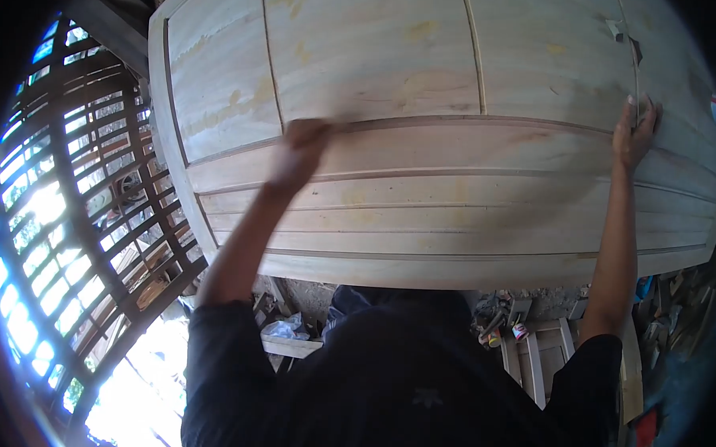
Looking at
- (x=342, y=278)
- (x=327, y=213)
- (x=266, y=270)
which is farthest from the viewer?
(x=266, y=270)

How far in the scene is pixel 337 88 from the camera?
1.131 feet

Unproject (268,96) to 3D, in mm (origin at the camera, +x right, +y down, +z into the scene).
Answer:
(-164, -230, 378)

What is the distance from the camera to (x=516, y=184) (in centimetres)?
33.3

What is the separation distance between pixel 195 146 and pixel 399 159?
0.48m

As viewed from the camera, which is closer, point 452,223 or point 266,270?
point 452,223

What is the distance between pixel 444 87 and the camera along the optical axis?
0.981 feet

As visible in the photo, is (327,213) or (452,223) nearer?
(452,223)

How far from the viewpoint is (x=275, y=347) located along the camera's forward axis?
60.79 inches

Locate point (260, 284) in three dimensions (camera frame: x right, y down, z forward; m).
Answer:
(-0.902, 0.554, 2.072)

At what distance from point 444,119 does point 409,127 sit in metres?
0.06

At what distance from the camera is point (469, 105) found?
0.994 ft

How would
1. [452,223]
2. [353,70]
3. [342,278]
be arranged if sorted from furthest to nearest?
[342,278]
[452,223]
[353,70]

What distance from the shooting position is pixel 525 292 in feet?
4.40

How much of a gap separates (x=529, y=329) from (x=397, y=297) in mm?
1629

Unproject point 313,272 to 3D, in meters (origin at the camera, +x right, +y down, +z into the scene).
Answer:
(-0.104, 0.112, 0.554)

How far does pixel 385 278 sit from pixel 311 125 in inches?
13.13

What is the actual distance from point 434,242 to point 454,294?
6.56 inches

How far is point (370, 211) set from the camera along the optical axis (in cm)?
44.4

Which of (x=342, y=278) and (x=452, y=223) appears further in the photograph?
(x=342, y=278)

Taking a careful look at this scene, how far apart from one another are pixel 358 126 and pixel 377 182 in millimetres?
99

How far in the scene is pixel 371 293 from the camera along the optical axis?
20.69 inches

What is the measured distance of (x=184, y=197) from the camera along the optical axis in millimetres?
593
